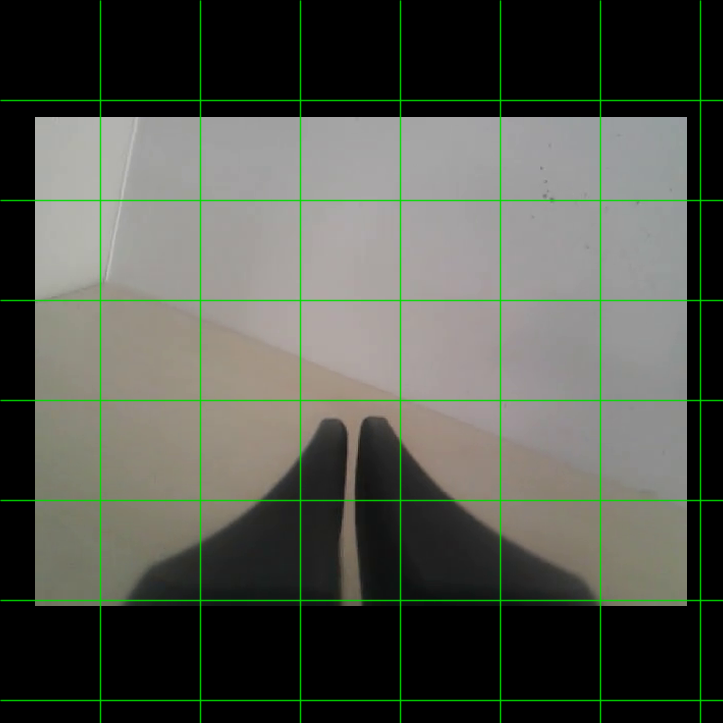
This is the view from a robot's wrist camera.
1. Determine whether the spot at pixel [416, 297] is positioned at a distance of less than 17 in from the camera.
no
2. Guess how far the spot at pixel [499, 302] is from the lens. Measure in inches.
It's 25.6 in away.
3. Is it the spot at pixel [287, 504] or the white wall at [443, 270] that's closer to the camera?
The spot at pixel [287, 504], by the look of it.
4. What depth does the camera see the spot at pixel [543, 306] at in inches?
I'd say 25.3 in.
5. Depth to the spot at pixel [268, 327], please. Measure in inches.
Depth: 27.9 in.
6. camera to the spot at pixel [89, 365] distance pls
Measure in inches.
21.4 in, roughly.
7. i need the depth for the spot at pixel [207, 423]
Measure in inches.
Its depth is about 20.2 in.
